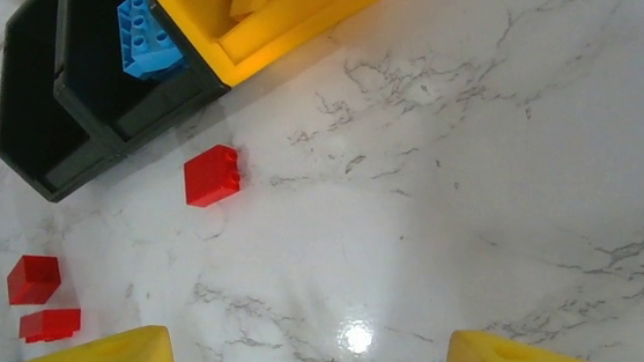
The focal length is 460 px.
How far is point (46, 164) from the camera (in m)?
0.41
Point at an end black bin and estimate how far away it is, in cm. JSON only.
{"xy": [36, 68], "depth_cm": 43.6}
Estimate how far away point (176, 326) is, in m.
0.32
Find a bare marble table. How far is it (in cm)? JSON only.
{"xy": [516, 184], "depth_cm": 19.8}
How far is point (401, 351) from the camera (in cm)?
21.5
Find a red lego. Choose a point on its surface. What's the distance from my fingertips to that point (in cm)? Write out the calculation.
Where the fingertips would meet: pixel (310, 351), depth ~ 9.3 cm
Red lego: pixel (213, 176), depth ~ 30.2 cm
Ahead = object depth - fingertip depth = 30.2 - 9.3 = 20.9 cm
Right of the fingertips ~ -6.3 cm
Down from the fingertips ~ -3.6 cm
Distance = sqrt(ahead**2 + right**2 + down**2) = sqrt(20.9**2 + (-6.3)**2 + (-3.6)**2) = 22.1 cm
